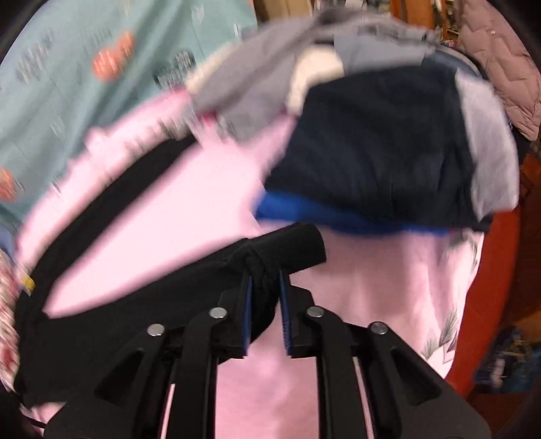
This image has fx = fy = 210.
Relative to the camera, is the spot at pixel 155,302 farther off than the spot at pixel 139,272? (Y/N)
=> N.
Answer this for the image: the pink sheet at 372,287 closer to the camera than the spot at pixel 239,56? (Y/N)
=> Y.
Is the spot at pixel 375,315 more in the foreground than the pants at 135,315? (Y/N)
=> Y.
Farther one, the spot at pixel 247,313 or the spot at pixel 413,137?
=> The spot at pixel 413,137.
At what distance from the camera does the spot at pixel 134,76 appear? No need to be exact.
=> 41 centimetres.
